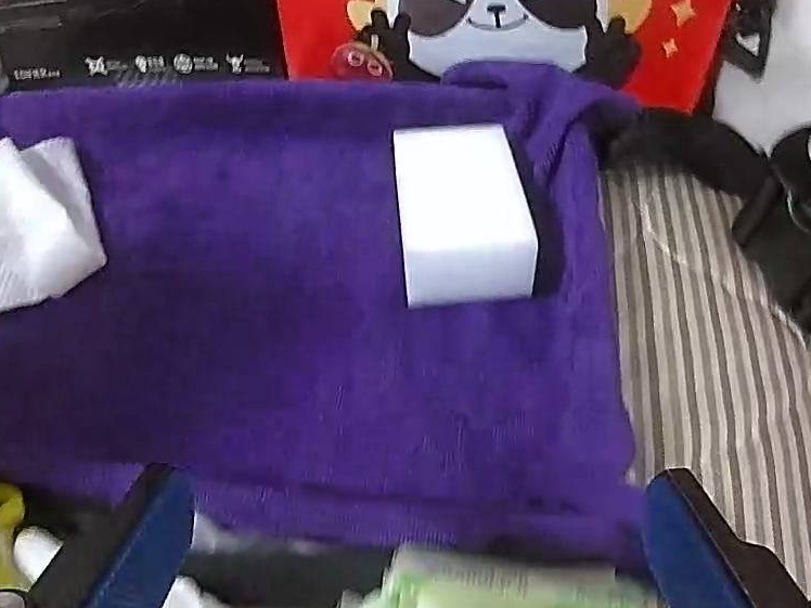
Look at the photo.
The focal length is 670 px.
**Question:** If the image were rotated 180 degrees, which side would the purple towel at (244, 339) be on, right or left?
**Answer:** right

**Question:** Which side, left or right, should the arm veer to avoid clipping the purple towel at (244, 339)?
**Answer:** right

